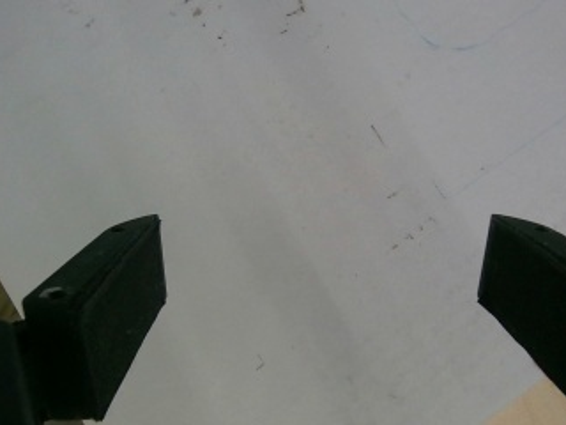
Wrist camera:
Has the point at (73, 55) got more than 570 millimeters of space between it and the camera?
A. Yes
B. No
B.
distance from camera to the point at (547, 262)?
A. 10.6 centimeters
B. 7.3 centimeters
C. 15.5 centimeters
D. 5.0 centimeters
B.
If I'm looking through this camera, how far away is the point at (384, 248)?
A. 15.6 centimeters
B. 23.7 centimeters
B.
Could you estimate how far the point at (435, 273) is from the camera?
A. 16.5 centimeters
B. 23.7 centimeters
B.
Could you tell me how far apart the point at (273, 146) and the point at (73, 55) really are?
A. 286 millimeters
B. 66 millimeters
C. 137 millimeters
C.
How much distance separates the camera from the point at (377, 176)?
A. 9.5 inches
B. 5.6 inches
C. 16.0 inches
A.
